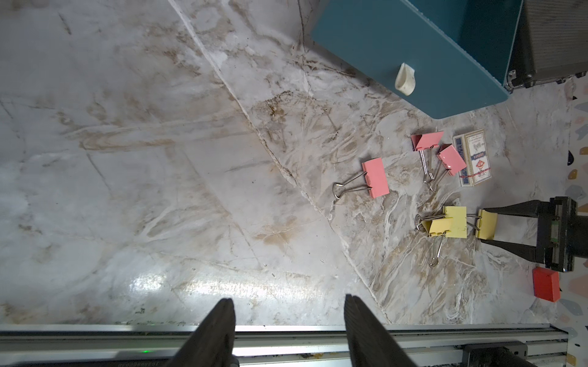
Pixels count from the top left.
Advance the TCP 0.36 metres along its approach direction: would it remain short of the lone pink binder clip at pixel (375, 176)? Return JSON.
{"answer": false}
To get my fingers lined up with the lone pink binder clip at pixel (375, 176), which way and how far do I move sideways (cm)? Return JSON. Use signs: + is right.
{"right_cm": 11.9}
